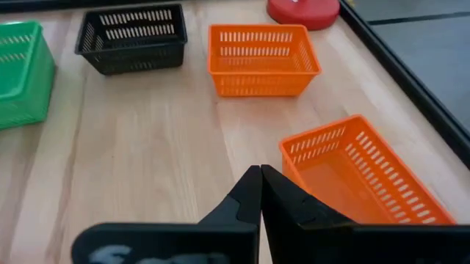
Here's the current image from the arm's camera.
From the fingertips, the distance to the green basket at x=26, y=61 comes to thirty-four centimetres.
To bring the jaws onto the black basket at x=133, y=39 vertically in the wrist view, the gripper should travel six centimetres up.
The approach depth from the fingertips to the black basket at x=133, y=39 is about thirty-five centimetres.
The left/right gap between the gripper fingers and the black basket at x=133, y=39 measures nineteen centimetres to the left.
